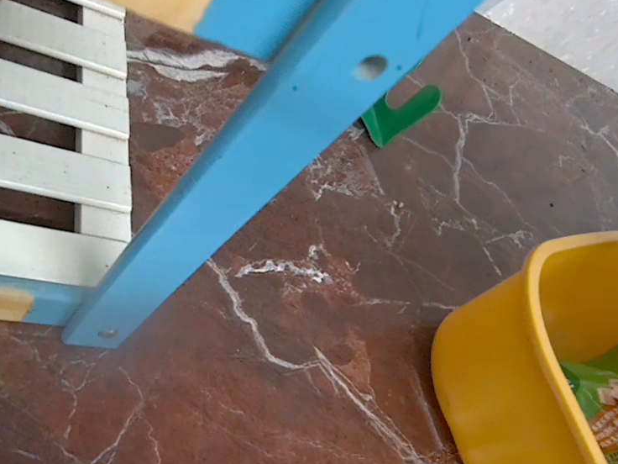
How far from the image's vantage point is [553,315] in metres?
0.374

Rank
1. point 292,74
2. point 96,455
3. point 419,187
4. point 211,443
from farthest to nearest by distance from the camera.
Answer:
point 419,187, point 211,443, point 96,455, point 292,74

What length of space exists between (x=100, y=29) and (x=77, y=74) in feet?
0.086

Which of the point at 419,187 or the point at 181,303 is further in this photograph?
the point at 419,187

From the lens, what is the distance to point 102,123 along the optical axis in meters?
0.211

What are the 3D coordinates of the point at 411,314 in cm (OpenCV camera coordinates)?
(4.8, 4.0, 30.8)

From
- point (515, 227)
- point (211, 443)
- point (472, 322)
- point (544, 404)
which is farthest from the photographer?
point (515, 227)

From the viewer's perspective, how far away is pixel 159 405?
19.5cm

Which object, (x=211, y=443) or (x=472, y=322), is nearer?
(x=211, y=443)

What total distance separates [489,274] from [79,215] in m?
0.259

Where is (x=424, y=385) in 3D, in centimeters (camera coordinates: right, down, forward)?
(5.2, 7.0, 29.1)

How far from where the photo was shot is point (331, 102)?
0.358 feet

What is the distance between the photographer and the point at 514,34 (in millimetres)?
576

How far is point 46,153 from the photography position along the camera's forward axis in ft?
0.620

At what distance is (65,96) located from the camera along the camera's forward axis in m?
0.206

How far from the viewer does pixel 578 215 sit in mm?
486

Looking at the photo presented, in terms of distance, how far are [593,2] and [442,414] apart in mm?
475

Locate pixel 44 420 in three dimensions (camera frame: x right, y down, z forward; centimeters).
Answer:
(-8.5, 5.7, 16.6)

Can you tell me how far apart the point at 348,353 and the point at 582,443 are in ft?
0.291

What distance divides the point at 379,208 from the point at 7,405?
225mm

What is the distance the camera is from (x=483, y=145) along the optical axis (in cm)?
44.2

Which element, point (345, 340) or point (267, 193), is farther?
point (345, 340)

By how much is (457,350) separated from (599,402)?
0.074m
